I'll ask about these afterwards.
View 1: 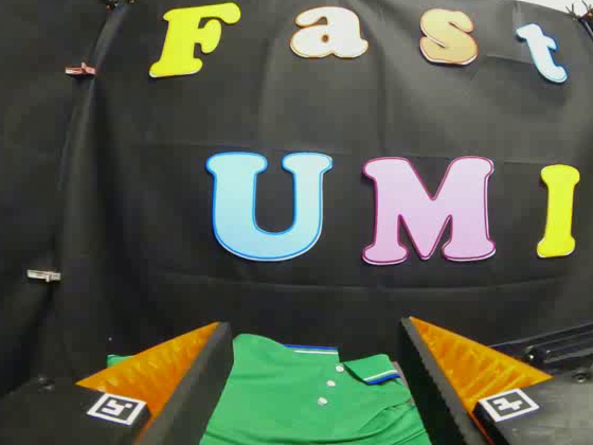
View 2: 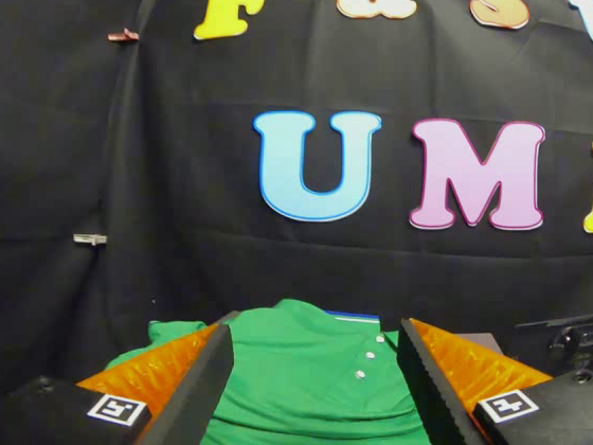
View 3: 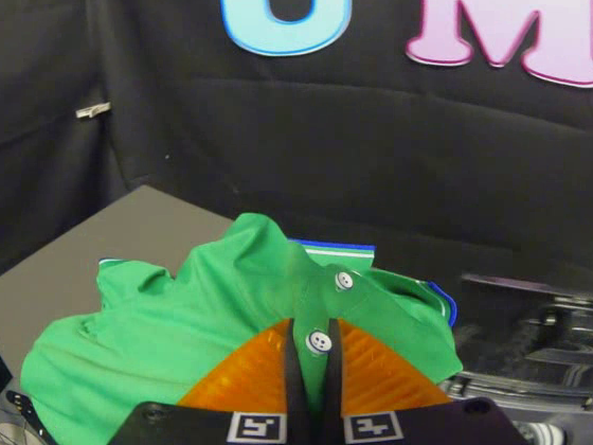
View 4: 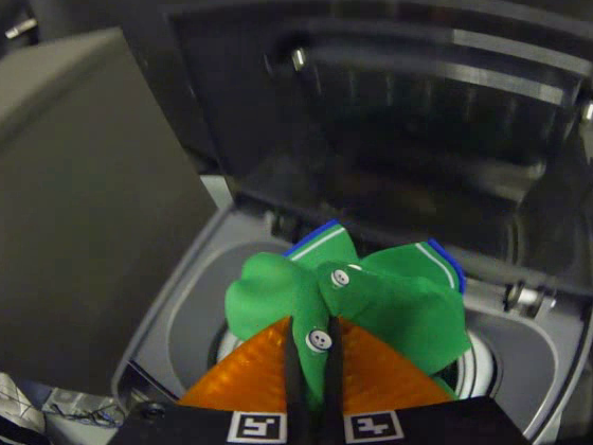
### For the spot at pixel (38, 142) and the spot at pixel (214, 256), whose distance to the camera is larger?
That would be the spot at pixel (214, 256).

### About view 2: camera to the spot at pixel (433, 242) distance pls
I'd estimate 837 millimeters.

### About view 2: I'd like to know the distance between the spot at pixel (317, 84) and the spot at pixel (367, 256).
It's about 542 millimeters.

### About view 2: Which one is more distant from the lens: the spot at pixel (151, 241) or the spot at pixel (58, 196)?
The spot at pixel (151, 241) is deeper.

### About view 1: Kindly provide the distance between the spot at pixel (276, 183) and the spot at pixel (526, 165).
Around 736 millimeters.

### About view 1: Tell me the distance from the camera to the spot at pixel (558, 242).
812 millimeters, roughly.

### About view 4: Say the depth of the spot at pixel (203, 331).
About 340 millimeters.

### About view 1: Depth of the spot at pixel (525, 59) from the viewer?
The camera is 828 millimeters from the spot at pixel (525, 59).

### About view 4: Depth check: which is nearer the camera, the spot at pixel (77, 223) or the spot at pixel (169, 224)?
Closer: the spot at pixel (77, 223)

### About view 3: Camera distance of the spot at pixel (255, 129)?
The depth is 817 millimeters.

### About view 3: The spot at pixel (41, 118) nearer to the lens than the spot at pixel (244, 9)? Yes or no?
No.

